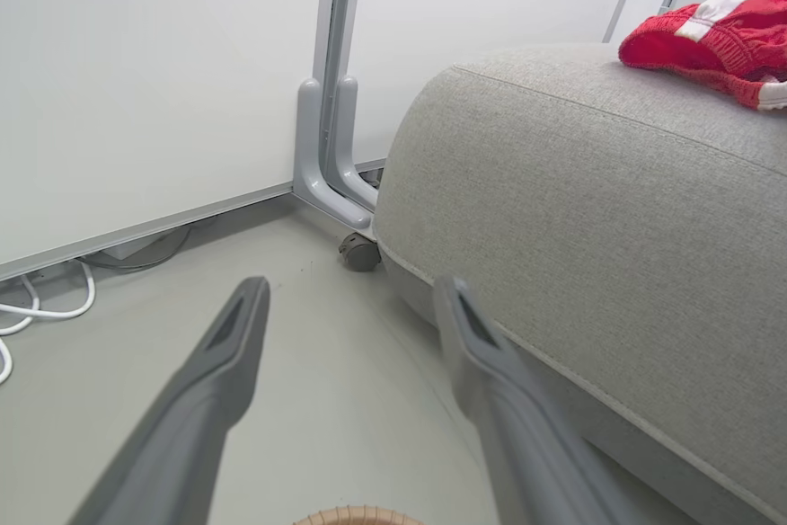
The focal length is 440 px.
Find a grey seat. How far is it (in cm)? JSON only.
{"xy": [643, 243], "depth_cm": 31.7}
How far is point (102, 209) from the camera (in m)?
0.517
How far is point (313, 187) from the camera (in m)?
0.716
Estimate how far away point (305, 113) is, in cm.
66.6
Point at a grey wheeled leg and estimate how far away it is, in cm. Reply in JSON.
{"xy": [309, 154], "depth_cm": 70.9}
